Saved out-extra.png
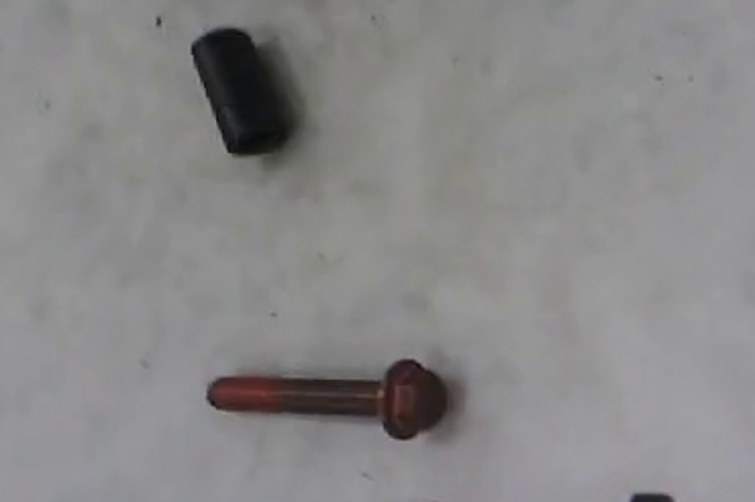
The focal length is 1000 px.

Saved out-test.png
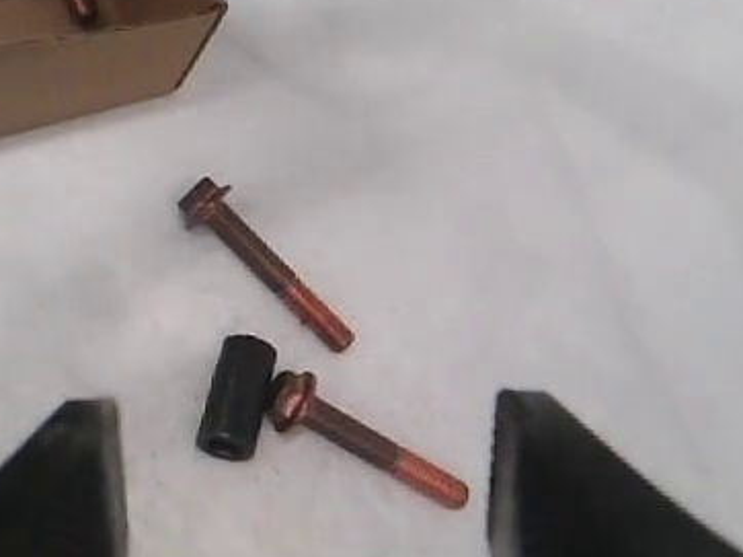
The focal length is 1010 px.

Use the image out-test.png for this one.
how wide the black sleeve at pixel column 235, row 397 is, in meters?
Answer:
0.017 m.
